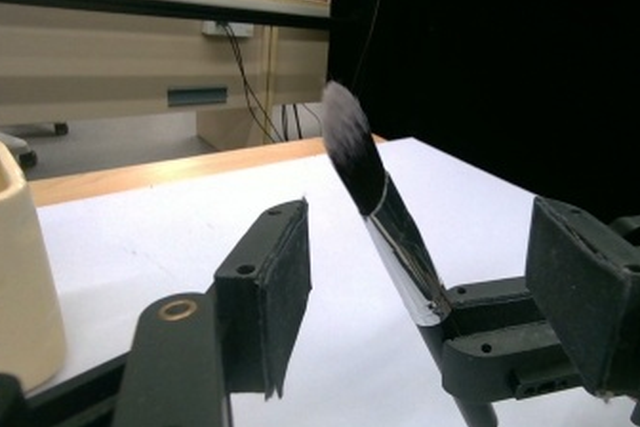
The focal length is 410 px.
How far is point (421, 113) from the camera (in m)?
1.60
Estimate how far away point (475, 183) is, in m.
0.55
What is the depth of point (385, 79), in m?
1.59
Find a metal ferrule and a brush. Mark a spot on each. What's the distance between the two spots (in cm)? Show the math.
Metal ferrule: pixel (393, 229), depth ≈ 9.3 cm
Brush: pixel (351, 143), depth ≈ 8.3 cm
Offset in the image plane ≈ 2.0 cm
Depth offset = 9.3 − 8.3 = 1.0 cm
Straight-line distance = √(offset in the image plane² + depth offset²) = √(2.0² + 1.0²) = 2.2 cm
